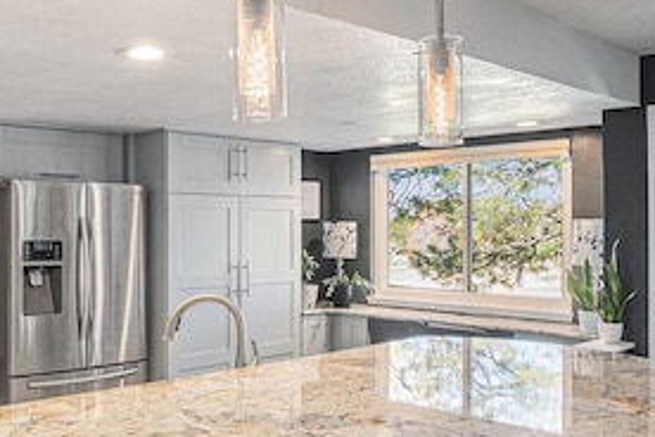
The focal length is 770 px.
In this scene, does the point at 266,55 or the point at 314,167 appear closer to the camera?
the point at 266,55

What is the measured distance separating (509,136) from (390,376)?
146 inches

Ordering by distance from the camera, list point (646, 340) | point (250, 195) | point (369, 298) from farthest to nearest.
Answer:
point (369, 298) > point (250, 195) > point (646, 340)

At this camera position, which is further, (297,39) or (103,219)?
(103,219)

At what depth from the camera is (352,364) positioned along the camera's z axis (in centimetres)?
239

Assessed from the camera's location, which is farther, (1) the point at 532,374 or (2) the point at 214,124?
(2) the point at 214,124

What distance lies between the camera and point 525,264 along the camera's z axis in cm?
564

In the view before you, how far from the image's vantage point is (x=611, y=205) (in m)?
4.40

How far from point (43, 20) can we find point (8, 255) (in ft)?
7.02

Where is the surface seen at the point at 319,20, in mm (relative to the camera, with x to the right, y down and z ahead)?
(-35, -594, 2329)

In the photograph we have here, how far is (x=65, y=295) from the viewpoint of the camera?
13.5 feet

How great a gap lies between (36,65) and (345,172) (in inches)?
154

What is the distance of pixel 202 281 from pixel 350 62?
7.62 feet

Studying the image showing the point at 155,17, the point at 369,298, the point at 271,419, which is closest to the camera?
the point at 271,419

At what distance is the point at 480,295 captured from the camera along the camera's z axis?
579 cm

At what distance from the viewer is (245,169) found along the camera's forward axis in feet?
16.8

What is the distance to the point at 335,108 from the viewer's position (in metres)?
3.94

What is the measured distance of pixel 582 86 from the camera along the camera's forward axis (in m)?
3.67

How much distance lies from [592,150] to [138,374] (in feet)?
10.5

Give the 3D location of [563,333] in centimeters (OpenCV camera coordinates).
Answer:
(138, 70, 494)

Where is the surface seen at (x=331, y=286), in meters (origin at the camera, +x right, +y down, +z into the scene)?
(0.00, 0.54, 6.20)

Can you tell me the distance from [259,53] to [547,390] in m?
1.15

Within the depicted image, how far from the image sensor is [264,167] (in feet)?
17.3
